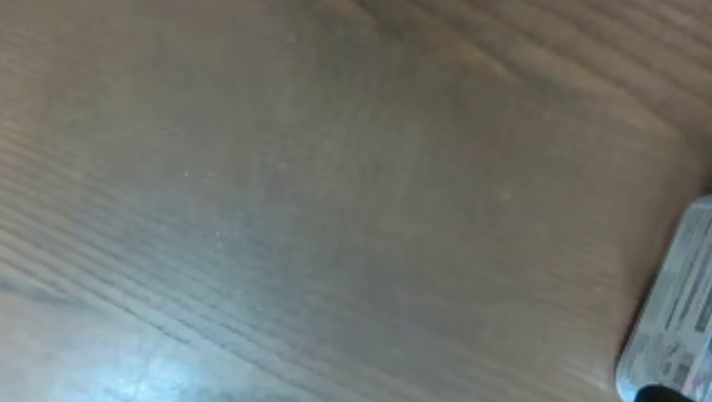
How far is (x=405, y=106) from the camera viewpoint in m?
0.363

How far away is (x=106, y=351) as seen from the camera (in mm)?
351

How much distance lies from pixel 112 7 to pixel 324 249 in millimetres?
160

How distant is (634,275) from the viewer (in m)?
0.377

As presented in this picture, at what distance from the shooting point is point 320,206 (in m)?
0.360

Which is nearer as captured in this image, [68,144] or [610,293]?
[68,144]

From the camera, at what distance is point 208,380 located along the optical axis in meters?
0.357

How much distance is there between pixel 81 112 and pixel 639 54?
0.911 ft

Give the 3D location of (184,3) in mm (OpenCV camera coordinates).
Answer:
(-86, -98, 350)

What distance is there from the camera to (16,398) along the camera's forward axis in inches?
13.67

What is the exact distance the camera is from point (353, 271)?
0.363 meters

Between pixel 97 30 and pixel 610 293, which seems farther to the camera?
pixel 610 293

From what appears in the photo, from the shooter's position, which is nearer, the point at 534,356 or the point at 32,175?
the point at 32,175

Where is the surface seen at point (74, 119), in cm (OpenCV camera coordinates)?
(-14.0, -4.1, 34.6)

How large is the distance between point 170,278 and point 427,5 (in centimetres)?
18.5

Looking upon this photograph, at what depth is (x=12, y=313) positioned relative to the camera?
13.61 inches

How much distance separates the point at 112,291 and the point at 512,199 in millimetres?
203

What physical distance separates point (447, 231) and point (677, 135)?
0.123m

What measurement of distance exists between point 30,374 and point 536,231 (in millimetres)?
261

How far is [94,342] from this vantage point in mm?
351

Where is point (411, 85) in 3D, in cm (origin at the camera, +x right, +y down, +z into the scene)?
(2.6, -5.7, 36.3)
